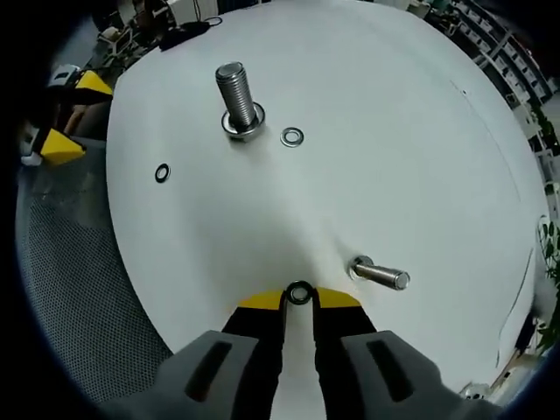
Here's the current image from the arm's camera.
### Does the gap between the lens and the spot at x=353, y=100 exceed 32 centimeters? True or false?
false

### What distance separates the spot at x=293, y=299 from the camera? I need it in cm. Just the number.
12.4

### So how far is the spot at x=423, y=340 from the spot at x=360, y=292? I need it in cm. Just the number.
10.5

